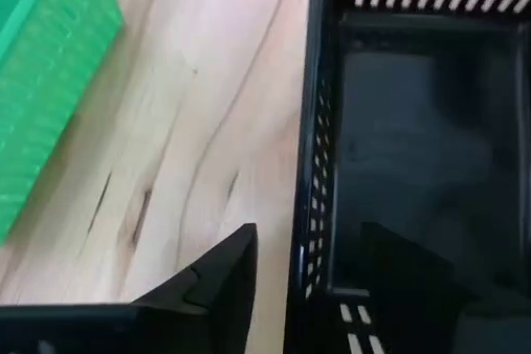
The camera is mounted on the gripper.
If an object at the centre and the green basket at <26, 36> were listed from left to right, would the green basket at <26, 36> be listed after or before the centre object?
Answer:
Before
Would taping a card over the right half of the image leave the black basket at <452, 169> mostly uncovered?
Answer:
No
